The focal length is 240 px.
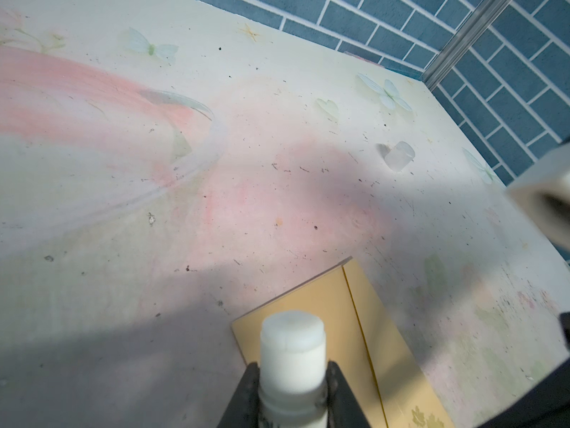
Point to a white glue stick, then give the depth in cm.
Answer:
(293, 341), 7.2 cm

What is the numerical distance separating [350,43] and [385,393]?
53.1 centimetres

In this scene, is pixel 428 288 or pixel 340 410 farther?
pixel 428 288

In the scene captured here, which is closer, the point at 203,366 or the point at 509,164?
the point at 203,366

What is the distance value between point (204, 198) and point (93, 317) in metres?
0.087

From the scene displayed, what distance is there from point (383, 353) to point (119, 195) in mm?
196

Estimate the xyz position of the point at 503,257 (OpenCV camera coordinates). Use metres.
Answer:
(0.293, 0.055, 0.309)

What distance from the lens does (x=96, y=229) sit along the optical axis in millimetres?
132

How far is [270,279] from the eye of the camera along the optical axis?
0.512 ft

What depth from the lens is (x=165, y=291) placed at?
12.8 cm

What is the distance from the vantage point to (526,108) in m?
0.484

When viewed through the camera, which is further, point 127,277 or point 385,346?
point 385,346

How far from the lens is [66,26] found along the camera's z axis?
0.669 ft

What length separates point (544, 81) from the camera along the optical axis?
1.513ft

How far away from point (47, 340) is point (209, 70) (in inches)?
9.41

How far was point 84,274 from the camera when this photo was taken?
0.119m

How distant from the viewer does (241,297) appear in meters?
0.142

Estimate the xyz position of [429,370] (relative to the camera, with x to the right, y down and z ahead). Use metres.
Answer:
(0.109, 0.110, 0.168)
